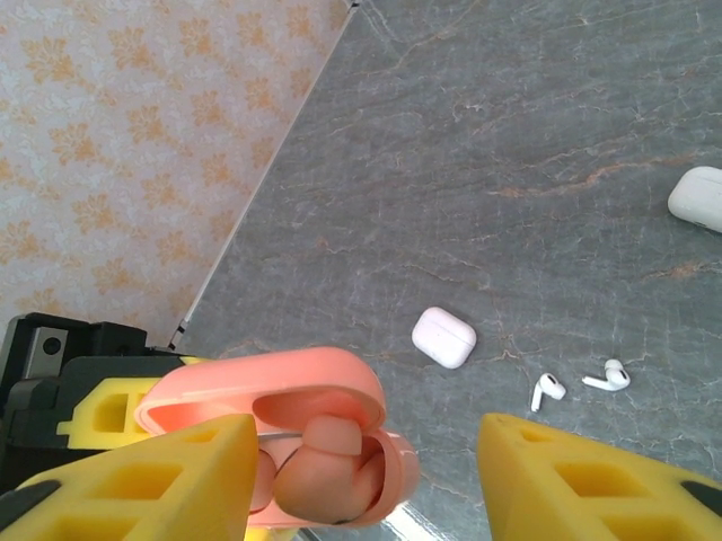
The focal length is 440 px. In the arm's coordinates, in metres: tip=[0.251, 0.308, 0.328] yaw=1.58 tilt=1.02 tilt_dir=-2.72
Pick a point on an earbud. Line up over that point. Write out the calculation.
Earbud: pixel (547, 386)
Going straight down, the gripper lands at: (367, 432)
Error right in the picture ≈ -0.020 m (measured in the arm's xy plane; from this camera angle, the point appears right of the landing spot)
Error up in the picture ≈ 0.057 m
Picture right, in the arm's axes = (cos(yaw), sin(yaw)) = (cos(1.58), sin(1.58)) = (-0.009, 1.000)
Picture up, in the arm's axes = (-sin(yaw), cos(yaw)) = (-1.000, -0.009)
Move = error right * picture right + error up * picture up = -0.020 * (-0.009, 1.000) + 0.057 * (-1.000, -0.009) = (-0.057, -0.021) m
Target = tip + move = (0.251, 0.308) + (-0.057, -0.021) = (0.194, 0.287) m
Length of the move = sqrt((-0.057)^2 + (-0.021)^2) = 0.061 m
Lined up already (within 0.02 m)? 0.061 >= 0.02, so no
